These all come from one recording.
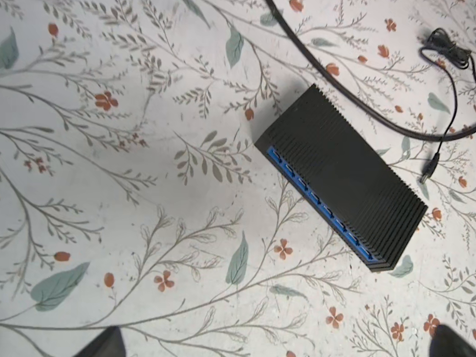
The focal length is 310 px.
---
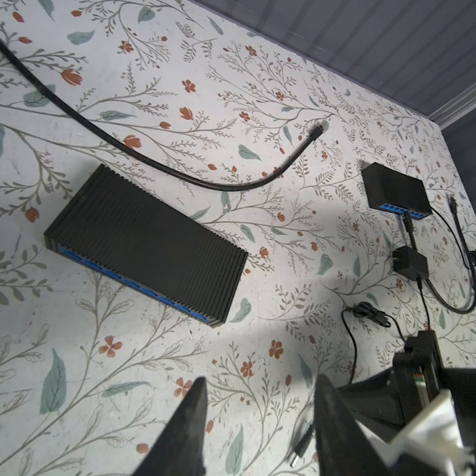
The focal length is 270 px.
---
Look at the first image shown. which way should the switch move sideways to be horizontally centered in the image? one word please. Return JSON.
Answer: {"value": "left"}
